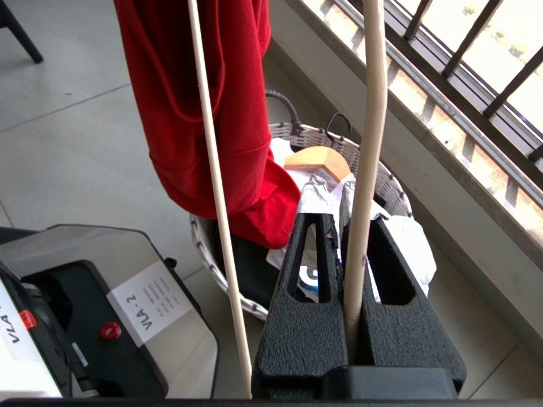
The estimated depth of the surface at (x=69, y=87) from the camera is 44.6 in.
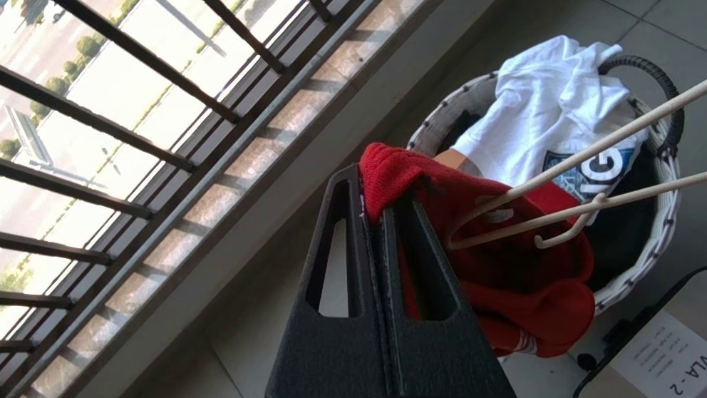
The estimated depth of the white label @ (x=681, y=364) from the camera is 24.4 in.
